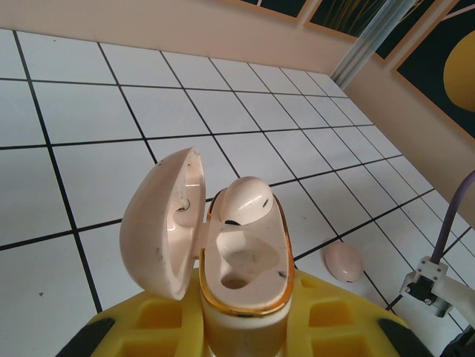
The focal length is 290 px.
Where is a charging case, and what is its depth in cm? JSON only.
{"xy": [246, 260], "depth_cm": 7.6}
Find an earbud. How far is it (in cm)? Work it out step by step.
Pixel: (248, 200)
Opposite edges: (223, 201), (273, 201)
Apparent span = 273 − 223 = 50 px
Actual span ≈ 1.6 cm
Distance from the camera = focal length × actual span ÷ apparent span = 290 × 1.6 ÷ 50 = 9.3 cm
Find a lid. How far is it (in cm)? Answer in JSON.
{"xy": [162, 219], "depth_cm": 6.2}
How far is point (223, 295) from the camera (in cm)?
6.3
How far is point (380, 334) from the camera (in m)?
0.058
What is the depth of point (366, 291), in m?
0.355
